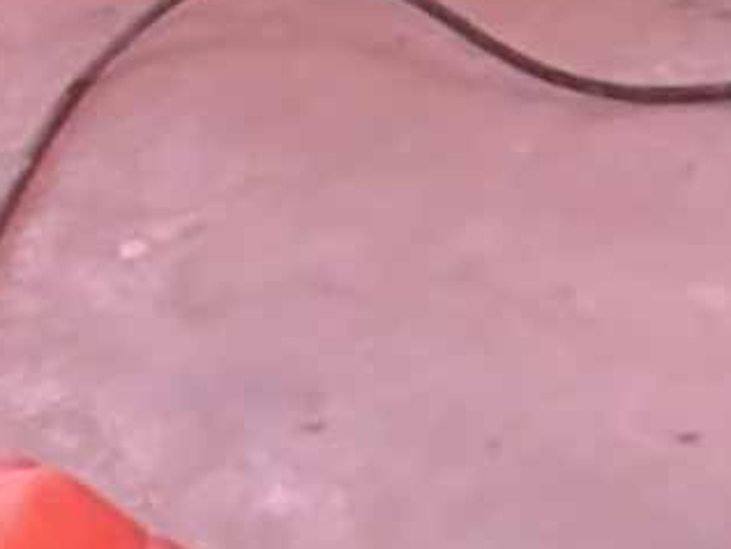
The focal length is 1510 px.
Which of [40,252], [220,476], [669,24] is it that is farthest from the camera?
[669,24]

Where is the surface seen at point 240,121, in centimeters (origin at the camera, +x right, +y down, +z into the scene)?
(-9.3, -11.5, 112.8)

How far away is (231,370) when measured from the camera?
96.6cm

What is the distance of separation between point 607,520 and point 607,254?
0.232m

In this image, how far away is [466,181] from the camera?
3.635 ft

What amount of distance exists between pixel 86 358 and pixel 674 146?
18.54 inches

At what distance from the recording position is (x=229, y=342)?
3.220ft

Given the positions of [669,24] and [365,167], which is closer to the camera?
[365,167]

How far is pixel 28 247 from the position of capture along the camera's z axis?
1042 millimetres

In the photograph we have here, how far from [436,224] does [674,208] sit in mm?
178

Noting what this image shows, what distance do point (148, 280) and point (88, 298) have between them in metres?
0.040

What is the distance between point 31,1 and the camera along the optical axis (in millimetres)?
1251

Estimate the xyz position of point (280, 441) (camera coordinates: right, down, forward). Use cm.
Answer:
(-5.1, 10.1, 93.1)

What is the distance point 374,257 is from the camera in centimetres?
103.9

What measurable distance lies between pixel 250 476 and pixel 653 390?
0.263 meters

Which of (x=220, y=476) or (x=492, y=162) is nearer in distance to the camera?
(x=220, y=476)

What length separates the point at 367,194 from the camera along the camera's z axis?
1089mm

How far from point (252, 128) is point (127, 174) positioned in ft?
0.346

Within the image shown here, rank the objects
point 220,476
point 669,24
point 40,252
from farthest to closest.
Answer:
point 669,24
point 40,252
point 220,476

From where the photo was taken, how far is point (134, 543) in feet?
0.915

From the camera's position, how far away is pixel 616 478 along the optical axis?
36.15 inches

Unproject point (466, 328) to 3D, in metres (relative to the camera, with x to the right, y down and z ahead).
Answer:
(0.067, 0.036, 1.005)

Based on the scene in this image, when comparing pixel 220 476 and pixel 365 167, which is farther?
pixel 365 167
